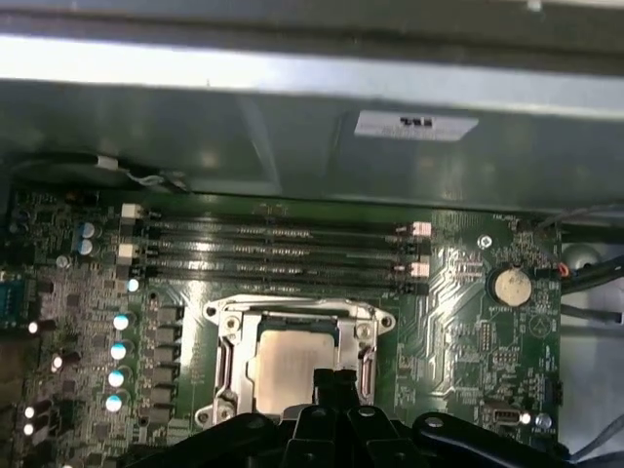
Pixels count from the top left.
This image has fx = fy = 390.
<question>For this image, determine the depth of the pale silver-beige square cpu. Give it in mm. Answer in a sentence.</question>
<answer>The pale silver-beige square cpu sits 198 millimeters from the camera.</answer>
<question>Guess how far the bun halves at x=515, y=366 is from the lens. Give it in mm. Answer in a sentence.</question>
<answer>No bun halves in view, so I can't say.</answer>
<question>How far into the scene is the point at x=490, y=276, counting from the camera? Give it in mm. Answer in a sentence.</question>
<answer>Relative to the camera, the point at x=490, y=276 sits at a depth of 210 millimeters.</answer>
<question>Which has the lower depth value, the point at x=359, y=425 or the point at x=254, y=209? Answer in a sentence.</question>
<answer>When the point at x=359, y=425 and the point at x=254, y=209 are compared by distance to the camera, the closer is the point at x=359, y=425.</answer>
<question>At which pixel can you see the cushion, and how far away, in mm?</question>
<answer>No cushion in view, so I can't say.</answer>
